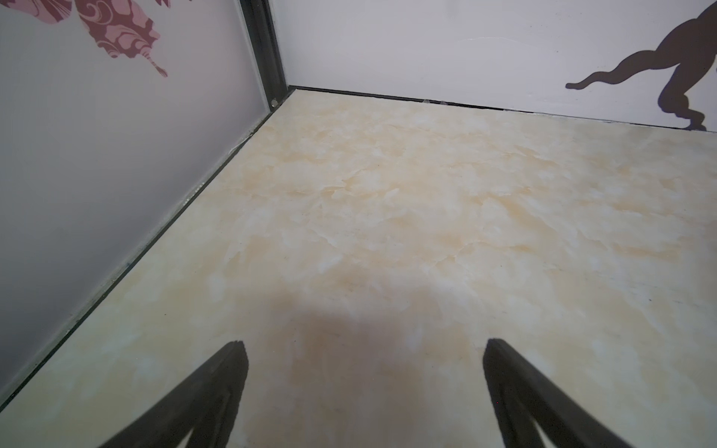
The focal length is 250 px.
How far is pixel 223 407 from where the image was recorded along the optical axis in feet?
0.272

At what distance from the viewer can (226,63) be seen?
1.116 feet

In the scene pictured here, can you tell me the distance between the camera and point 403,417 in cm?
14.2

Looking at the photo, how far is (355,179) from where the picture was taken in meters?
0.271

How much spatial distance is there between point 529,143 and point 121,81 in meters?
0.444

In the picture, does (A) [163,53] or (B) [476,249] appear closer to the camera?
(B) [476,249]

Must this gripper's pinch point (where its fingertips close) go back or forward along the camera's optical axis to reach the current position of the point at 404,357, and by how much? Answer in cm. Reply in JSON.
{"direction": "forward", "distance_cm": 6.7}

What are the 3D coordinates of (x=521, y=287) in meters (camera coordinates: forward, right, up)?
(0.191, 0.122, -0.051)

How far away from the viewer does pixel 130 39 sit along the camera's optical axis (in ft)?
0.766

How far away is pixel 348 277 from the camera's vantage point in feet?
0.645

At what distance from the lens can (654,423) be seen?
140 millimetres

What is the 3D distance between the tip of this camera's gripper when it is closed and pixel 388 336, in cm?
8.1

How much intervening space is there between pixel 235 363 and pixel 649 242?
1.069 ft

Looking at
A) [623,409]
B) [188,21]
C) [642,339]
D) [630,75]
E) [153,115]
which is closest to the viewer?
[623,409]

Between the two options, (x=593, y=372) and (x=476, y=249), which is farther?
(x=476, y=249)

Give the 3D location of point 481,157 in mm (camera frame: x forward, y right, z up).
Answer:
(297, 142, 64)

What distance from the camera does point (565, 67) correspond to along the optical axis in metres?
0.348

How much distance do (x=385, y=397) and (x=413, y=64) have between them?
407 millimetres

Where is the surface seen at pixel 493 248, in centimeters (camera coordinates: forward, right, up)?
(21.4, 11.3, -2.6)

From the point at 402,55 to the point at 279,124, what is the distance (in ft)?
0.697

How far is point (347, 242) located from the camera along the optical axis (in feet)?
0.715

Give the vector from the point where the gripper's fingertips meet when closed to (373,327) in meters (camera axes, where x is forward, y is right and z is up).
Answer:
(0.079, 0.009, -0.021)

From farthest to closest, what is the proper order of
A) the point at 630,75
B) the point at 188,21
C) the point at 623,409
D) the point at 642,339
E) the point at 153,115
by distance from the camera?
1. the point at 630,75
2. the point at 188,21
3. the point at 153,115
4. the point at 642,339
5. the point at 623,409

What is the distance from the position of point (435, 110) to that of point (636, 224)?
25.2cm

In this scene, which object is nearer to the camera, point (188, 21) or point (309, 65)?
point (188, 21)

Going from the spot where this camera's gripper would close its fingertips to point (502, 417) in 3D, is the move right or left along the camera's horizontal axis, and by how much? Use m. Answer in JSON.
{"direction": "right", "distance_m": 0.048}

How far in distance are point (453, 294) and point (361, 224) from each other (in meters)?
0.094
